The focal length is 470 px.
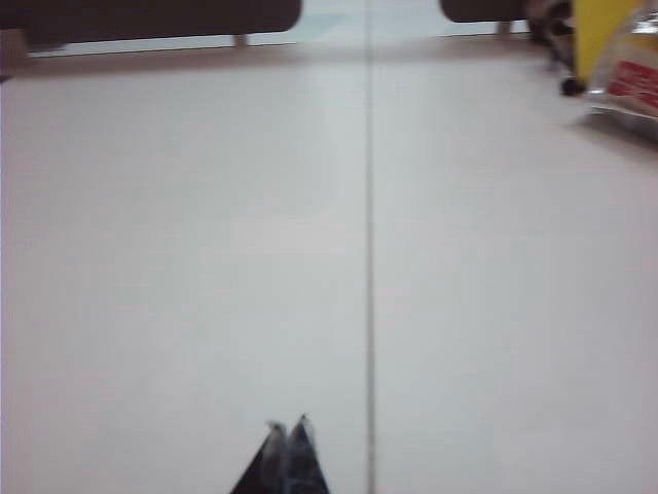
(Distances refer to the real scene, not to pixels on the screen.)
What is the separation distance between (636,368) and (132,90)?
0.618 metres

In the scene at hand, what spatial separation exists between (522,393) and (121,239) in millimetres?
288

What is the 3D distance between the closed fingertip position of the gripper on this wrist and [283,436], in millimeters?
132

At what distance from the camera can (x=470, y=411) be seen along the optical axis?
22.2 cm

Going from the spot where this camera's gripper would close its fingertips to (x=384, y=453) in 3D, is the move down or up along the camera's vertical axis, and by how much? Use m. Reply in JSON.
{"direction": "down", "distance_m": 0.055}

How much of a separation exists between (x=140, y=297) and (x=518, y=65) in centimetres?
54.3

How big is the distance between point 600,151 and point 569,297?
8.02 inches

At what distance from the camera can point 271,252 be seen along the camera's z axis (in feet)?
1.071

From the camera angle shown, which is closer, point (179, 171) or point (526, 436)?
point (526, 436)

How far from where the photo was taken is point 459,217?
347 mm

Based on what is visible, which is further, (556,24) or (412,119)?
(556,24)

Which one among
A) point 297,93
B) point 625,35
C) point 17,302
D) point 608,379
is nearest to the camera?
point 608,379

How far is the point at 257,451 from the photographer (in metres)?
0.212

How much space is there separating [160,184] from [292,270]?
17.4 centimetres

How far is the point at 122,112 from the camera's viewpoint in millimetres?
549

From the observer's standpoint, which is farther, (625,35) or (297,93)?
(297,93)

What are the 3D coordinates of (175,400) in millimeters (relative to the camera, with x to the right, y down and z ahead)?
(-80, 78, 235)

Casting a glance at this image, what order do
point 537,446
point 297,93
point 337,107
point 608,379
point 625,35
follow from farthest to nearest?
point 297,93
point 337,107
point 625,35
point 608,379
point 537,446

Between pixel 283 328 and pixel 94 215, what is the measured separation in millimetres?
207

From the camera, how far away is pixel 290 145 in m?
0.457

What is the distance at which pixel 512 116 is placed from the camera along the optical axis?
0.482 meters

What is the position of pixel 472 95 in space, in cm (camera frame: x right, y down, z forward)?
(15.6, -17.1, 53.4)

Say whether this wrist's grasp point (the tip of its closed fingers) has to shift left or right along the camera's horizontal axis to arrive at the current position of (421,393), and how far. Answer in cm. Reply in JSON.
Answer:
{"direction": "right", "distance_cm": 5.1}

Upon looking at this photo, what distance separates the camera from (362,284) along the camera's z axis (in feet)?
0.969

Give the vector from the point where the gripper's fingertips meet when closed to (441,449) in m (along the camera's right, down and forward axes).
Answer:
(0.056, 0.053, 0.112)

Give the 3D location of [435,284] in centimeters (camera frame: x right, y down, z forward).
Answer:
(6.3, 2.4, 29.2)

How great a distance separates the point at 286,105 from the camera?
1.776 feet
